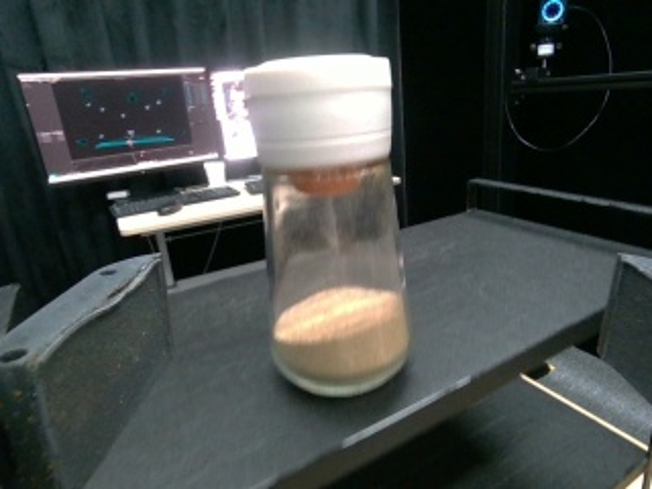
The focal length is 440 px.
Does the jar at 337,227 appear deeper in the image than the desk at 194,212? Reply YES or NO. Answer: NO
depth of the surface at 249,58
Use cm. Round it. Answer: Approximately 185 centimeters
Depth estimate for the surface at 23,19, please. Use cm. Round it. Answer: Approximately 158 centimeters
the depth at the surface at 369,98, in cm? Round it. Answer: Approximately 16 centimeters
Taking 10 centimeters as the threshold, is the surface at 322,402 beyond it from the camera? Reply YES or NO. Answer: YES
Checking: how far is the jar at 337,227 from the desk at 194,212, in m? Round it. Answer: Approximately 1.40 meters
